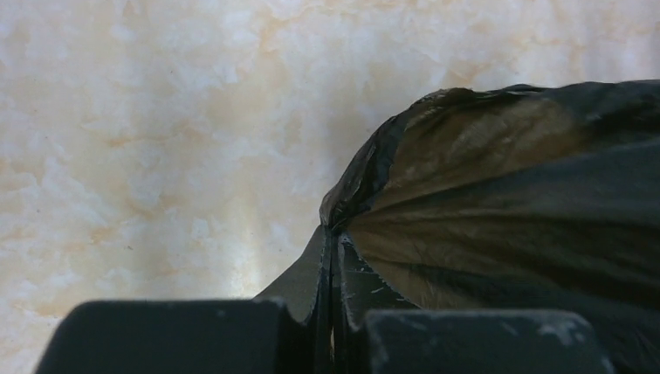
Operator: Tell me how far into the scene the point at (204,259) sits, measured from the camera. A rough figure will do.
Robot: 0.31 m
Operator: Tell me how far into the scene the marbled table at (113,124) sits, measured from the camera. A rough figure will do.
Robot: 0.29 m
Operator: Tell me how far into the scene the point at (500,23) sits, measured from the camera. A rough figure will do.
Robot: 0.40 m
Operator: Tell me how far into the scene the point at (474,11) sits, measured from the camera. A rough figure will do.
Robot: 0.39 m
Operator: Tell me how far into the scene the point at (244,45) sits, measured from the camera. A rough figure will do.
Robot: 0.32 m
